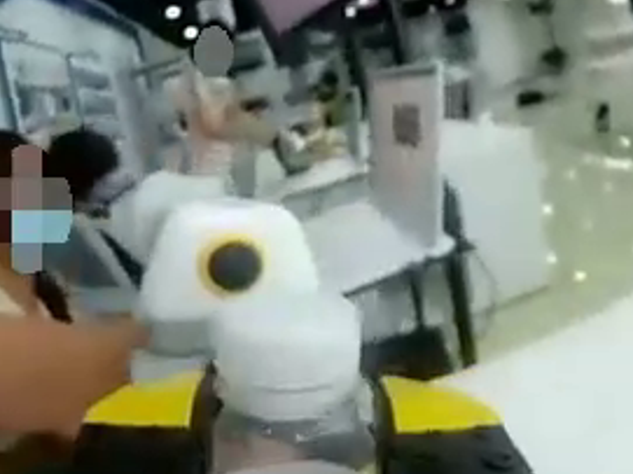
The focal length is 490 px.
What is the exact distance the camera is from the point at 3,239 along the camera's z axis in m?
0.625

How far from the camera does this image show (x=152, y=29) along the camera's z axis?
4.774 meters

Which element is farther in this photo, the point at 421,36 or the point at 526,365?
the point at 421,36

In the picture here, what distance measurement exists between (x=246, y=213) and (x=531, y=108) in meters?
5.125

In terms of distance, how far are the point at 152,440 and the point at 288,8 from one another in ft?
2.879

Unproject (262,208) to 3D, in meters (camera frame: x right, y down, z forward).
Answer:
(-0.022, -0.011, 0.204)

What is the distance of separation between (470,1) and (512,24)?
504mm

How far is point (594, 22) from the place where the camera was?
13.701 ft

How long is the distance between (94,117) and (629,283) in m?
3.636

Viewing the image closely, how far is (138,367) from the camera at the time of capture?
200 millimetres

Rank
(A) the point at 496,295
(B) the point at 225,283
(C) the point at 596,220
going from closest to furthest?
(B) the point at 225,283
(A) the point at 496,295
(C) the point at 596,220

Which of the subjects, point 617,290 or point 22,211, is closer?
point 22,211

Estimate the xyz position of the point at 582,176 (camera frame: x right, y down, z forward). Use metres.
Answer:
(2.166, -0.423, 3.595)

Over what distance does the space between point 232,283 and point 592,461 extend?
41.5cm

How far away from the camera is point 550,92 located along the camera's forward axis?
15.034 feet

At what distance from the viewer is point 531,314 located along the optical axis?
2.113m

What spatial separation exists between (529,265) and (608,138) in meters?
2.804

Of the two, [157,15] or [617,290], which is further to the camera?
[157,15]

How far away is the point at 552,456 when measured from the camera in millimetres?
423

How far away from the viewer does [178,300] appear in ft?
0.642

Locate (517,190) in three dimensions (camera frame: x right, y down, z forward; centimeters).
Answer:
(85.0, -17.7, 197.2)

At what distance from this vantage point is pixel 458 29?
14.680ft

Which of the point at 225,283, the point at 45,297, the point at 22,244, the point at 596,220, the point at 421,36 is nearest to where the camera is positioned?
the point at 225,283
